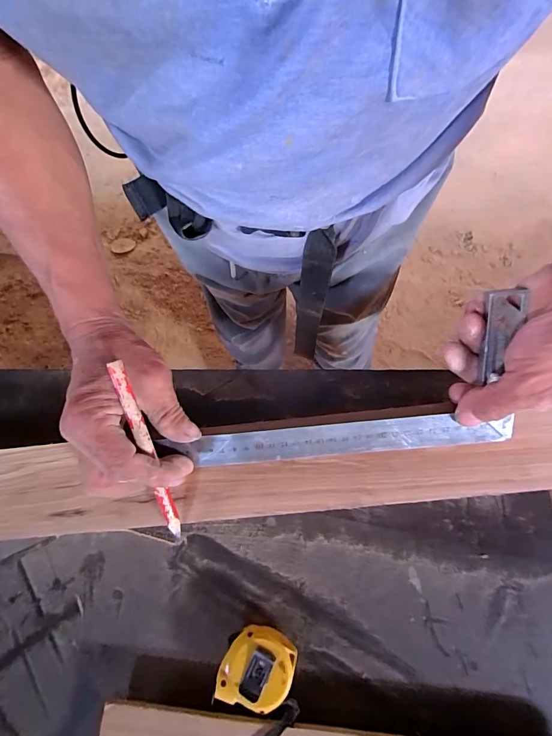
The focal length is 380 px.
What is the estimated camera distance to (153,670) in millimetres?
343

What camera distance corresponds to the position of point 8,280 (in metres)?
1.532

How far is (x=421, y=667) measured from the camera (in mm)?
328

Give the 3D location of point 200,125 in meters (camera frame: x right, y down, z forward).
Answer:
(-0.045, -0.144, 0.227)

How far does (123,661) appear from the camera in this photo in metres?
0.348

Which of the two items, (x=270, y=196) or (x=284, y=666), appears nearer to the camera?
(x=270, y=196)

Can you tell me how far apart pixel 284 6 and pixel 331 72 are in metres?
0.034

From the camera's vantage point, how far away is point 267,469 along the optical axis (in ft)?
1.053

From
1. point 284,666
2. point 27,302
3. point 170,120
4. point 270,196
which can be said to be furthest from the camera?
point 27,302

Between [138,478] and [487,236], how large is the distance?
1.643m

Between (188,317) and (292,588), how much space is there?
1179mm

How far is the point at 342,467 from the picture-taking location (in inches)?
12.52

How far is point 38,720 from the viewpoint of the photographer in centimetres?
33.9

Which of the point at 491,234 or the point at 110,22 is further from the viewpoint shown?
the point at 491,234

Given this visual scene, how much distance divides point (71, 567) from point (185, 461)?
0.187 m

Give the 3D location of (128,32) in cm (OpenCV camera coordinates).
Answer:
(-7.3, -16.5, 18.9)

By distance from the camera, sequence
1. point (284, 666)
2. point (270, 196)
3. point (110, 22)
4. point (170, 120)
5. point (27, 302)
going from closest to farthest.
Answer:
point (110, 22), point (170, 120), point (270, 196), point (284, 666), point (27, 302)

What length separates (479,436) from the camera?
1.021ft

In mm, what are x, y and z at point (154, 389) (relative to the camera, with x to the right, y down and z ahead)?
(-92, 17, 290)

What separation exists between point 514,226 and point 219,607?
5.589 ft

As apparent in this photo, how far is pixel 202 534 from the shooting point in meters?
0.377
